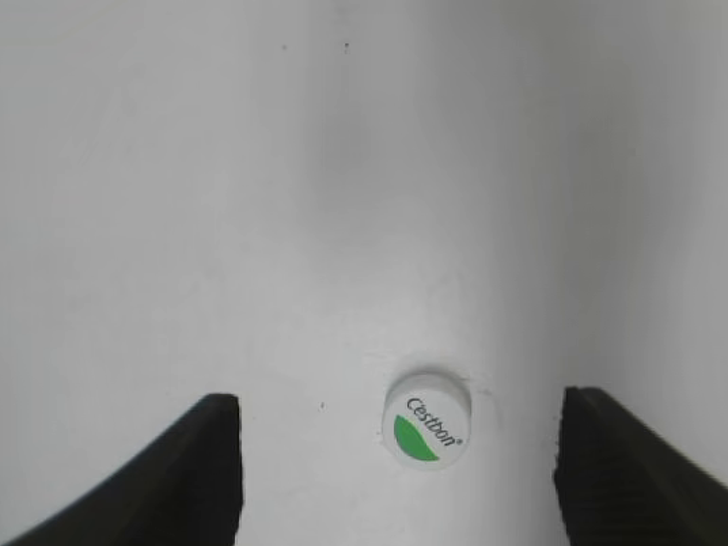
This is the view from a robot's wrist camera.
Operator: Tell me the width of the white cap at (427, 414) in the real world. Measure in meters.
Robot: approx. 0.029 meters
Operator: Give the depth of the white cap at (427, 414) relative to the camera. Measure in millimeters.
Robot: approx. 221 millimeters
